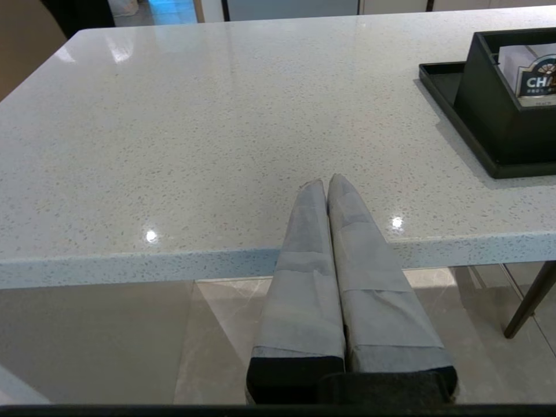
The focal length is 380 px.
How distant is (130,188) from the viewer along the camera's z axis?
385 millimetres

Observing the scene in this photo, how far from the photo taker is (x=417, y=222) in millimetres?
328

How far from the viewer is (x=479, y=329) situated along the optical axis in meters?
1.188

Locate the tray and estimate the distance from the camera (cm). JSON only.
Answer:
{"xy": [499, 168], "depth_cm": 35.5}

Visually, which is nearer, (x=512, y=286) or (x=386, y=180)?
(x=386, y=180)

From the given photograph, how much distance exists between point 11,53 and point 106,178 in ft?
7.406

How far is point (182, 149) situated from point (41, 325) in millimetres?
317

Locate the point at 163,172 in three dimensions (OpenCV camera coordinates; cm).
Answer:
(-12.1, -3.8, 40.1)

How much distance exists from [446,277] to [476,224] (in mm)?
1115

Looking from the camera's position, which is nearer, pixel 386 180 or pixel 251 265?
pixel 251 265

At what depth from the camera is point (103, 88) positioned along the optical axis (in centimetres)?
56.3

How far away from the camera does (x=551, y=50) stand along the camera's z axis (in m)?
0.356

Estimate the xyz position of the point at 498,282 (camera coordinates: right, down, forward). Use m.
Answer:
(0.783, 0.262, 1.301)

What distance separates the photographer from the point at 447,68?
53.5 cm

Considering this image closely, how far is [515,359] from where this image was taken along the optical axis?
1.112 m

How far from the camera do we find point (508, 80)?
0.370 m

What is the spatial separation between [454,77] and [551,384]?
1.036 metres

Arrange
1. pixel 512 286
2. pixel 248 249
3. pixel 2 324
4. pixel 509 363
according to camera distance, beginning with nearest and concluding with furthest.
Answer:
pixel 248 249 → pixel 2 324 → pixel 509 363 → pixel 512 286
